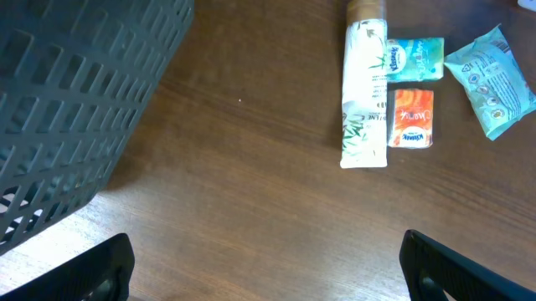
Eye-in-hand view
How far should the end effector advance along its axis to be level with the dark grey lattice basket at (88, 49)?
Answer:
The dark grey lattice basket at (88, 49): 0.141 m.
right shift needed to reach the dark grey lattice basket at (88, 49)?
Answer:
no
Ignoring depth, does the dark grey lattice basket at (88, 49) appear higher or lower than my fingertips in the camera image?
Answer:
In the camera image, the dark grey lattice basket at (88, 49) appears higher than the fingertips.
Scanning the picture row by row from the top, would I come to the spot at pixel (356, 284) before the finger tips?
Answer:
No.
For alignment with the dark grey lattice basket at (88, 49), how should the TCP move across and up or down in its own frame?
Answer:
The gripper should go 0.133 m to the left and 0.052 m up.
